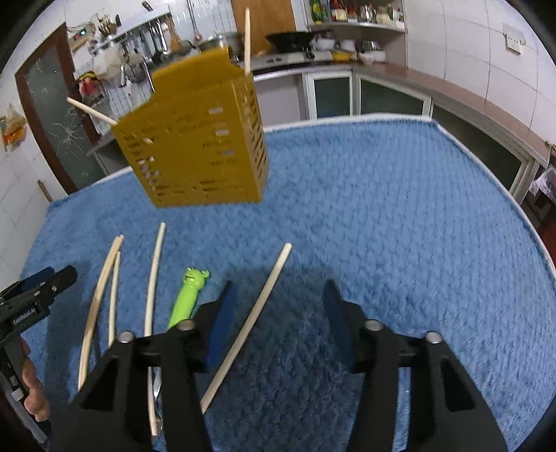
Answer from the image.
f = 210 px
Q: is the yellow slotted utensil holder near (x=198, y=150) further away than 0.07 meters from cam
A: yes
Q: is the blue towel near (x=400, y=209) closer than 0.4 meters to the camera
A: yes
Q: Let me know the depth of the single chopstick near (x=259, y=301).
A: The camera is 0.152 meters from the single chopstick near (x=259, y=301).
Q: Relative to the camera, is the surface at (x=381, y=161) nearer than the green frog-headed utensil near (x=189, y=296)?
A: no
Q: In this picture, how far from the camera is the surface at (x=222, y=99)?
A: Estimated at 0.145 meters.
Q: In the actual world, the single chopstick near (x=259, y=301) is how far from the yellow slotted utensil holder near (x=198, y=150)?
A: My estimate is 0.146 meters.
Q: Which one is deeper in the image, the surface at (x=342, y=276) or the surface at (x=345, y=328)?
A: It's the surface at (x=342, y=276).
